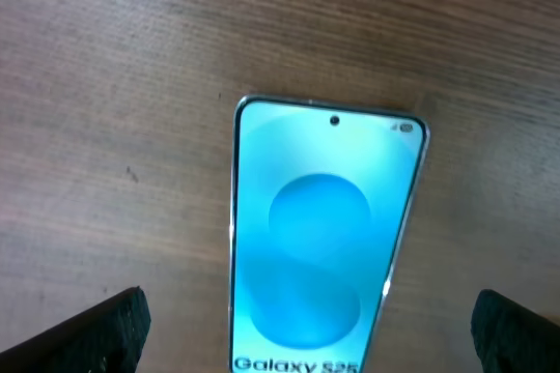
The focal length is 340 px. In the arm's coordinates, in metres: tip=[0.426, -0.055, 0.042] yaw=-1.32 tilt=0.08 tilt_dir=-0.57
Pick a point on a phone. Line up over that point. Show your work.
Phone: at (328, 162)
Going straight down, the gripper lands at: (307, 224)
Offset right in the image: about 0.008 m
Offset up in the image: about 0.027 m
Image right, in the arm's axes = (cos(yaw), sin(yaw)) = (cos(-1.32), sin(-1.32)) = (0.248, -0.969)
Image up, in the arm's axes = (-sin(yaw), cos(yaw)) = (0.969, 0.248)
Move = offset right * image right + offset up * image up = 0.008 * (0.248, -0.969) + 0.027 * (0.969, 0.248) = (0.028, -0.001) m
Target = tip + move = (0.426, -0.055) + (0.028, -0.001) = (0.454, -0.056) m
Length of the move = sqrt(0.028^2 + (-0.001)^2) = 0.028 m
Lined up before moving (within 0.02 m)? 0.028 >= 0.02, so no
